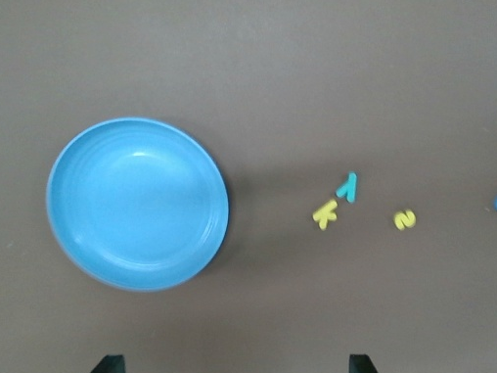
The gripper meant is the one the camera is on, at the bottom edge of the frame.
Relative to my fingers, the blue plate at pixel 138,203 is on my left.
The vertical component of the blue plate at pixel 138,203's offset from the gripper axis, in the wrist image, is 5.7 centimeters up.
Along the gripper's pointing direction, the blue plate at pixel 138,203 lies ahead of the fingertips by 28.0 centimeters.
